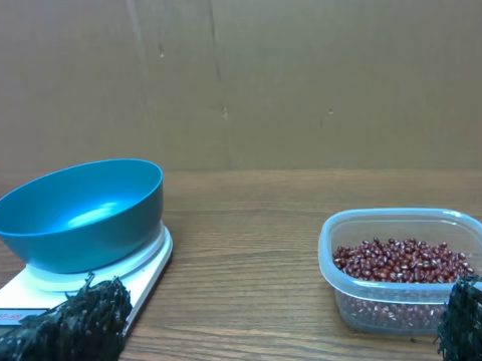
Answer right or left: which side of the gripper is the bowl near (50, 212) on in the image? left
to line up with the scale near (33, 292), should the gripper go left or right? left
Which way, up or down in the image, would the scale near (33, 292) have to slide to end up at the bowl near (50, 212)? up
